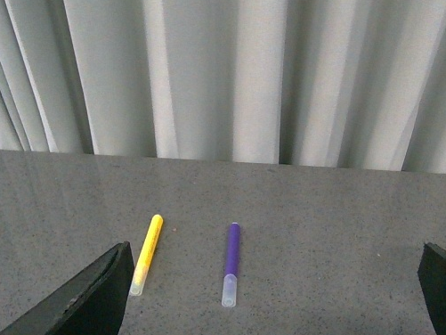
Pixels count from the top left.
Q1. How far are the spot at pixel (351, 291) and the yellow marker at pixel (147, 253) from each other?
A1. Approximately 0.248m.

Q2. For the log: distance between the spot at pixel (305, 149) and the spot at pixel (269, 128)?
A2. Straight line: 0.081m.

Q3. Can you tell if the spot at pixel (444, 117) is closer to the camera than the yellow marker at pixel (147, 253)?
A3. No.

